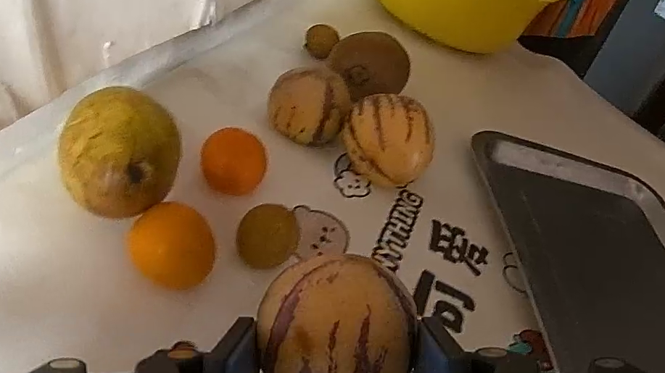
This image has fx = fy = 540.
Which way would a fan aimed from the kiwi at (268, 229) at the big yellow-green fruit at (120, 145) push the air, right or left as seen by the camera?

Left.

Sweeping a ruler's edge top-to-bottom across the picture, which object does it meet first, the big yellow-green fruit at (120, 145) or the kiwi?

The big yellow-green fruit.

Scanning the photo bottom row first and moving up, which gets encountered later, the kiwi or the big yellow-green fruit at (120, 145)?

The big yellow-green fruit.

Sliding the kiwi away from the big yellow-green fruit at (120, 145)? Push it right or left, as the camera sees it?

Right.

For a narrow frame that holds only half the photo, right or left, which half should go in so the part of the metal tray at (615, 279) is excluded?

Left.

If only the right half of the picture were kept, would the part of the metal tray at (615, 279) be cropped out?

No.

